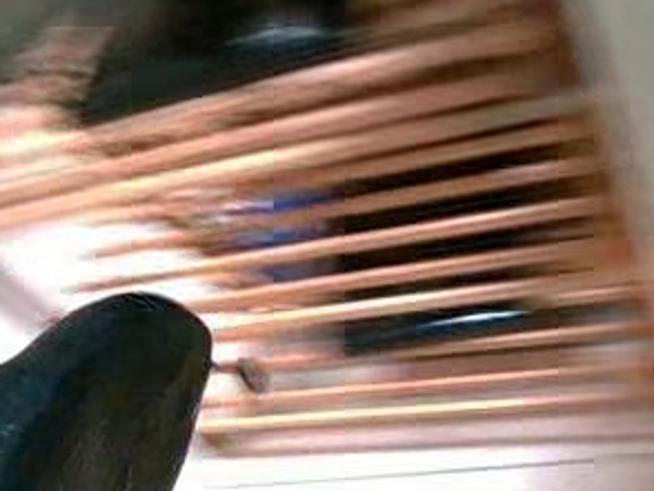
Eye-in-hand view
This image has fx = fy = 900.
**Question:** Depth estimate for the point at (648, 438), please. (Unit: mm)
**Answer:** 783

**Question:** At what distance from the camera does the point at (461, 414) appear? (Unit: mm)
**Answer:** 870

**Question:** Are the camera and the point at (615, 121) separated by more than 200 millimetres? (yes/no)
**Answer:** yes

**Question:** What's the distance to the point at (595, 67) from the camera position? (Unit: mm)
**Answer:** 450

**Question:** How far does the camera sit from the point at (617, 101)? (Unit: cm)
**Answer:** 46.5

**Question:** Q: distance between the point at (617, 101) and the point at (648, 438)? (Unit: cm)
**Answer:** 42.7

